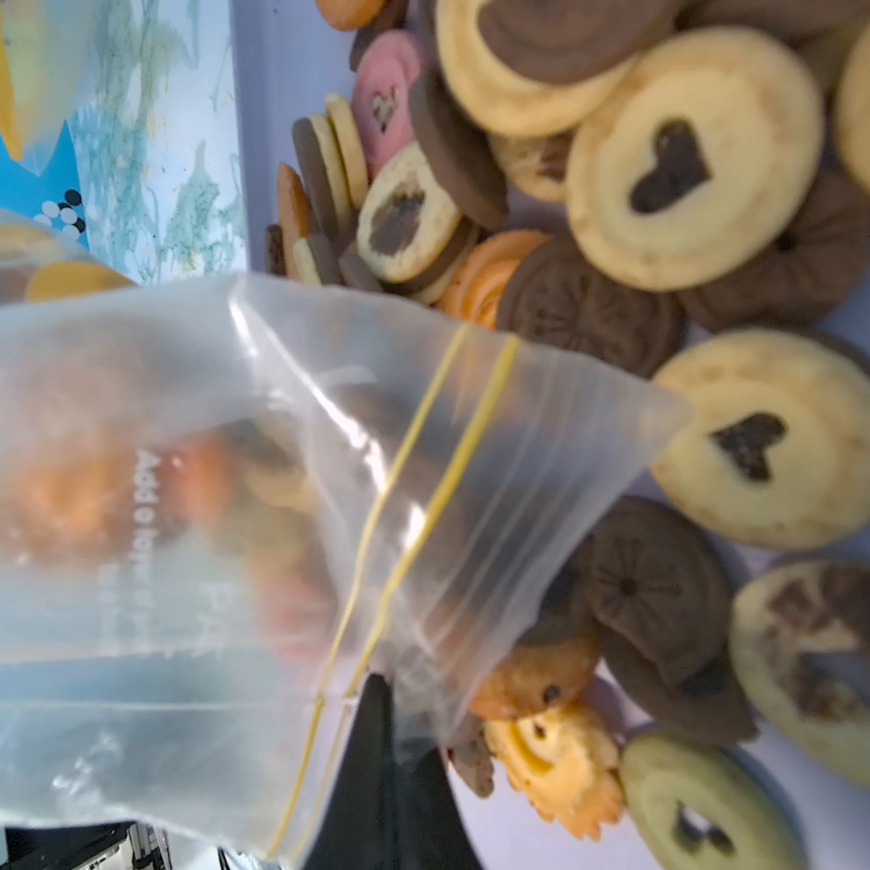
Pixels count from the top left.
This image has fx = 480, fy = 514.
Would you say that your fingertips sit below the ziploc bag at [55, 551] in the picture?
yes
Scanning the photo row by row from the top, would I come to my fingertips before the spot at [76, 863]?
yes
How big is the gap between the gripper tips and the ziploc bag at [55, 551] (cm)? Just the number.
6.4
